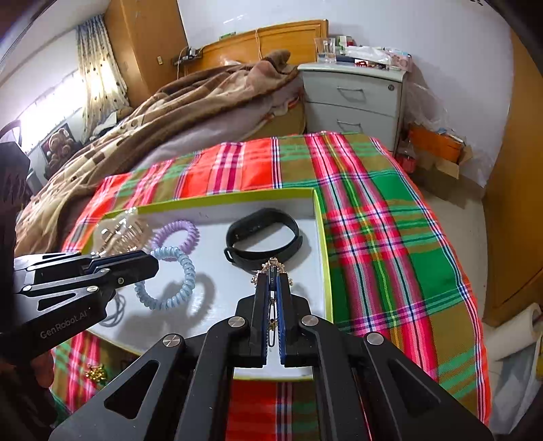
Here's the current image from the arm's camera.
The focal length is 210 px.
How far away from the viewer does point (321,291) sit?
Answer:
Seen from the camera, point (321,291) lies at a depth of 148 millimeters.
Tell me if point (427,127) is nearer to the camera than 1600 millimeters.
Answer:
yep
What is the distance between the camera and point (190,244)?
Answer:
Seen from the camera, point (190,244) lies at a depth of 195 millimeters.
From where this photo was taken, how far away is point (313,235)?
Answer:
Point (313,235) lies at roughly 184 millimeters from the camera.
